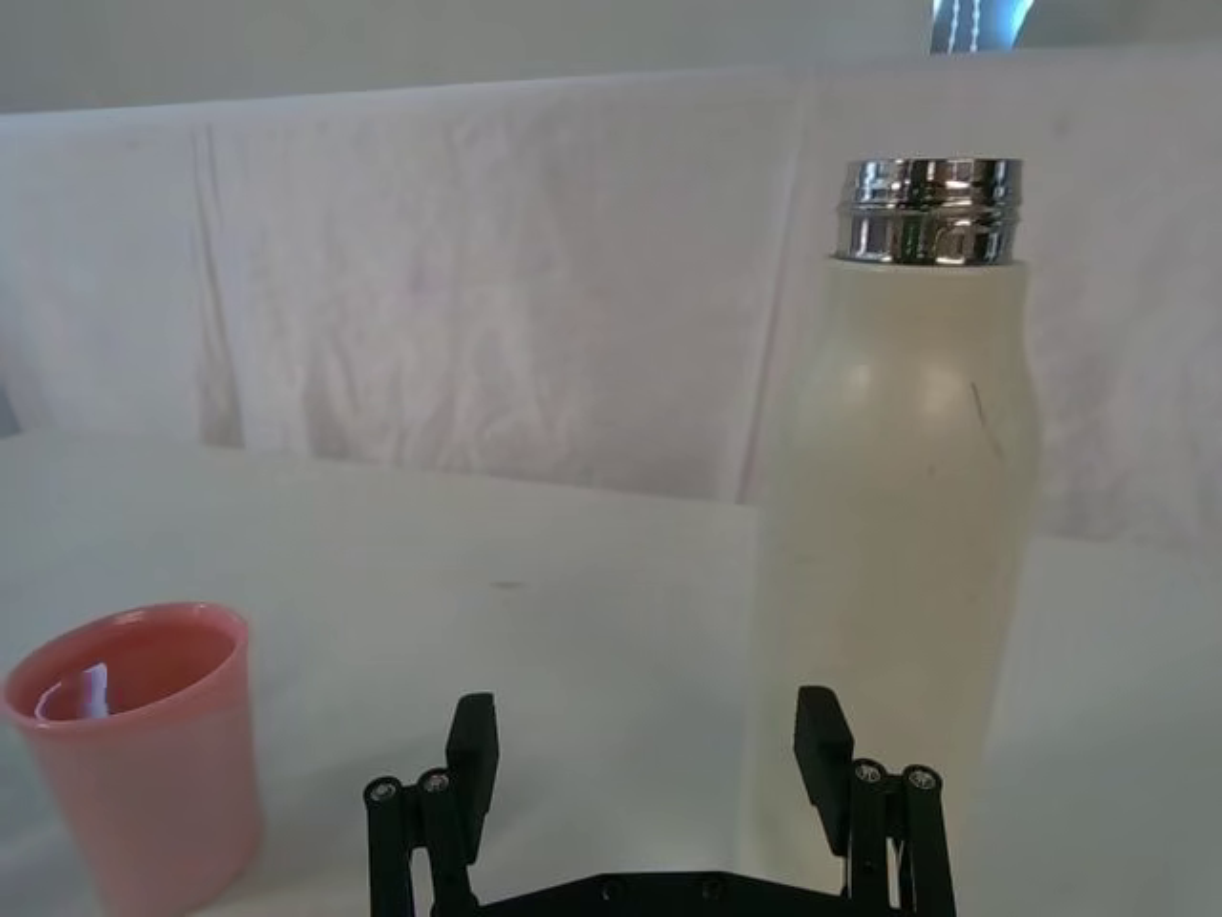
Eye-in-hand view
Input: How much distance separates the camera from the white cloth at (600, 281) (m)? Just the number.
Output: 0.607
